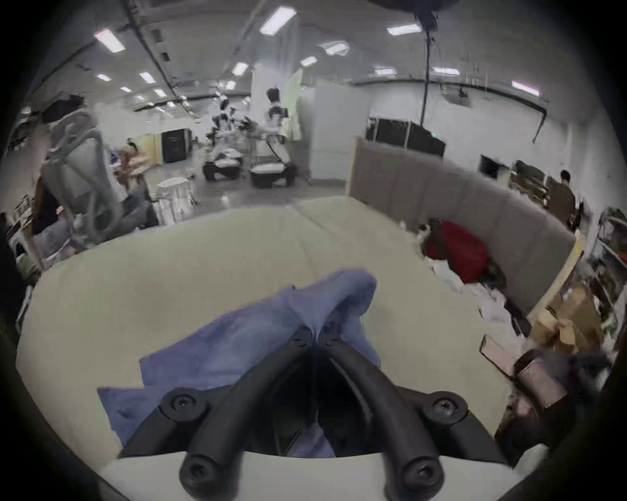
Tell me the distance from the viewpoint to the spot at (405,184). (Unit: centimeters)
70.6 centimeters
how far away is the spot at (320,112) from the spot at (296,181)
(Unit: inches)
48.8 inches
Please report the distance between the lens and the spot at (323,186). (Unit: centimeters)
291.7 centimeters
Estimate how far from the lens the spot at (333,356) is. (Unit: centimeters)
7.9 centimeters
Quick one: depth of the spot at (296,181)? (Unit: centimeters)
304.1 centimeters
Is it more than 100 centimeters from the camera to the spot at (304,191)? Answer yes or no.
Yes
